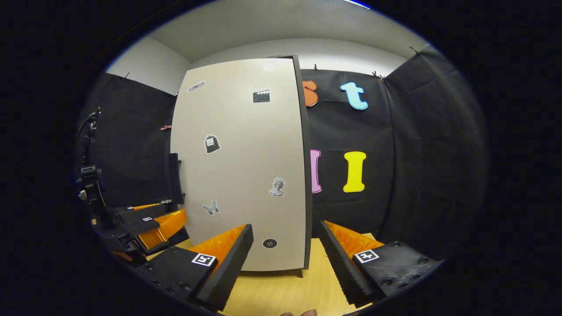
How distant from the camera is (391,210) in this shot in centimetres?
51.0

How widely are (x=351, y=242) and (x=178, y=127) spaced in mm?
415

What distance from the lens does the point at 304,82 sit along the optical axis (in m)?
0.613

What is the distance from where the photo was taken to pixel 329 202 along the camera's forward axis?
0.608m

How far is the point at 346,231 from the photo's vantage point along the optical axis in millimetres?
103

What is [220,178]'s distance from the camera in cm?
28.2

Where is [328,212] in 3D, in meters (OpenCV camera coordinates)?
(0.220, 0.278, 0.609)

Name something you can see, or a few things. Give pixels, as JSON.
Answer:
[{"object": "wooden table", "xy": [281, 294]}, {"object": "handle", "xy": [174, 177]}]

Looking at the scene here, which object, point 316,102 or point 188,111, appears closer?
point 188,111

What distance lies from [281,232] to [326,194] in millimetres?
380

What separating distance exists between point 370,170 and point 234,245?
2.169 ft

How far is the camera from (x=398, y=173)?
1.655ft

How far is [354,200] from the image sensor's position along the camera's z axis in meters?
0.584

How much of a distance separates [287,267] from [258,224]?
19.9cm

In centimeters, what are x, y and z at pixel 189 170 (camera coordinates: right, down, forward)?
(-22.1, 2.5, 28.3)

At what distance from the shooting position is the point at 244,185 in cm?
28.2

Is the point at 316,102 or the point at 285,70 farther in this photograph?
the point at 316,102
